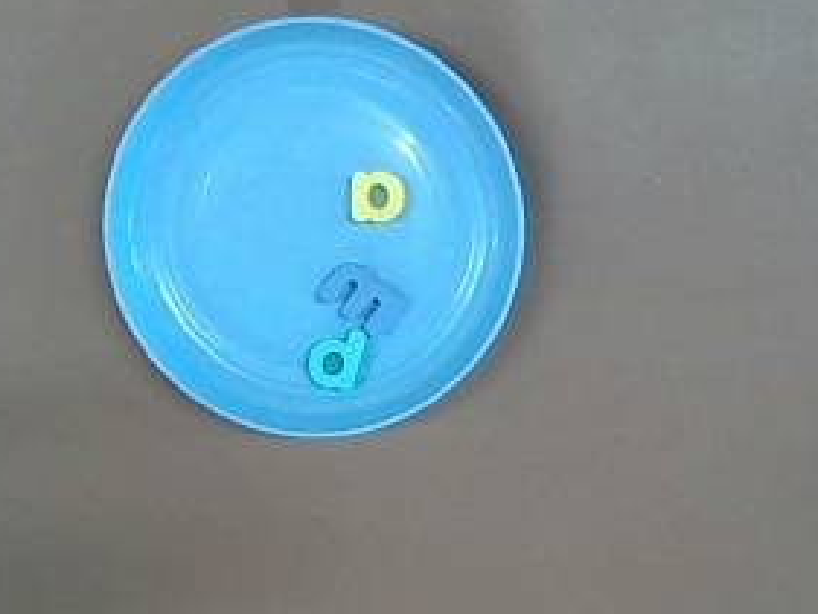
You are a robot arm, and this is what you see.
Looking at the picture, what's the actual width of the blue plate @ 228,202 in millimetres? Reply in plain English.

195 mm, roughly.

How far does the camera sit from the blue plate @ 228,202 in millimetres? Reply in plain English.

544 mm.

